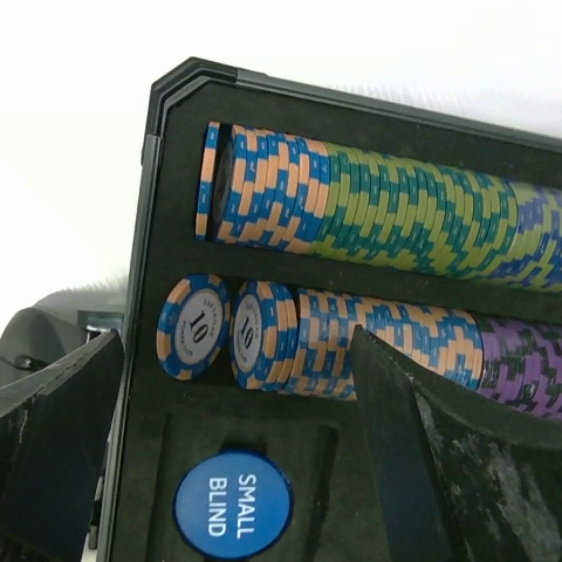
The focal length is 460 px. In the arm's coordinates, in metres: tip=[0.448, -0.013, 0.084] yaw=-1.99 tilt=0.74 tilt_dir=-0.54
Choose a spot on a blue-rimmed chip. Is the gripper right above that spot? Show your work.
Blue-rimmed chip: pixel (196, 315)
Spot straight below the gripper: (232, 327)
Gap right in the image: about -0.013 m
Gap up in the image: about 0.006 m
Image right, in the arm's axes = (cos(yaw), sin(yaw)) = (cos(-1.99), sin(-1.99)) = (-0.407, -0.913)
Image up, in the arm's axes = (-sin(yaw), cos(yaw)) = (0.913, -0.407)
Move = gap right * image right + gap up * image up = -0.013 * (-0.407, -0.913) + 0.006 * (0.913, -0.407) = (0.011, 0.009) m
Target = tip + move = (0.448, -0.013) + (0.011, 0.009) = (0.459, -0.004) m
Distance to move = sqrt(0.011^2 + 0.009^2) = 0.014 m
Lined up (within 0.02 m)? 0.014 < 0.02, so yes
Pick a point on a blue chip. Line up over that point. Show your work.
Blue chip: pixel (232, 502)
Spot straight below the gripper: (232, 327)
Gap right in the image: about 0.000 m
Gap up in the image: about -0.078 m
Image right, in the arm's axes = (cos(yaw), sin(yaw)) = (cos(-1.99), sin(-1.99)) = (-0.407, -0.913)
Image up, in the arm's axes = (-sin(yaw), cos(yaw)) = (0.913, -0.407)
Move = gap right * image right + gap up * image up = 0.000 * (-0.407, -0.913) + (-0.078) * (0.913, -0.407) = (-0.071, 0.032) m
Target = tip + move = (0.448, -0.013) + (-0.071, 0.032) = (0.377, 0.019) m
Distance to move = sqrt((-0.071)^2 + 0.032^2) = 0.078 m
Lined up before the move (within 0.02 m)? 0.078 >= 0.02, so no
